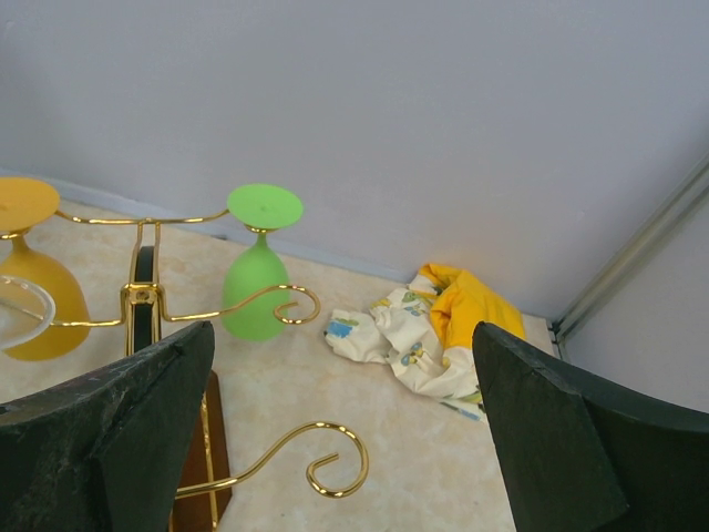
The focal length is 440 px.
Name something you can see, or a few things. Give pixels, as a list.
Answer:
- green glass [257, 282]
- orange glass [28, 277]

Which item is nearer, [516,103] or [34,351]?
[34,351]

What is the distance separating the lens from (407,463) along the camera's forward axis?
54.5 cm

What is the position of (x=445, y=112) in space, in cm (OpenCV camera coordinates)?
(12.3, -21.1, 58.1)

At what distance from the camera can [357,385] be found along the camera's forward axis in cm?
60.6

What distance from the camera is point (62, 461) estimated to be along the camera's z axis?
70 mm

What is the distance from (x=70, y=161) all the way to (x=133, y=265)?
53.0 centimetres

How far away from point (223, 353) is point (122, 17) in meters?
0.450

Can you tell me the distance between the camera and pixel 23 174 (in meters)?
0.725

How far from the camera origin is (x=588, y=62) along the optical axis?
0.518 m

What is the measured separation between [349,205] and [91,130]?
1.355 feet

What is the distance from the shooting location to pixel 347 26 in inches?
20.52

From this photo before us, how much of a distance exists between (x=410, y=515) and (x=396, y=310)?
0.268m

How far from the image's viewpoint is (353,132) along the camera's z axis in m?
0.616

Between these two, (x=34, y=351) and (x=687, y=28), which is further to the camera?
(x=687, y=28)

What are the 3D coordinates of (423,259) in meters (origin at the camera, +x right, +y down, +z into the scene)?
(0.122, -0.017, 0.763)

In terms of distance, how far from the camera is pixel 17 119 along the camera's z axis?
2.162 ft

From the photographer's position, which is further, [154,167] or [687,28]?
[154,167]
